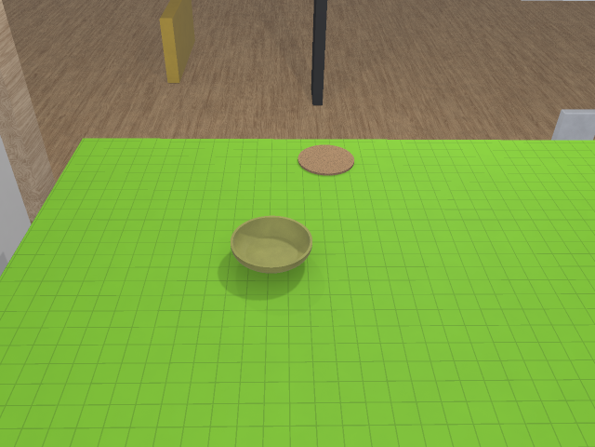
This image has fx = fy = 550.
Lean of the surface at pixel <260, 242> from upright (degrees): 88
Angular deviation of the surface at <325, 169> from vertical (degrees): 88
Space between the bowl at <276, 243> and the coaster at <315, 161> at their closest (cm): 17.0
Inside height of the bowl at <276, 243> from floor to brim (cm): 2.2
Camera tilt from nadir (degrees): 53
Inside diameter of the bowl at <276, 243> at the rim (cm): 10.4
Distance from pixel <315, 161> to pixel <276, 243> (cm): 23.7
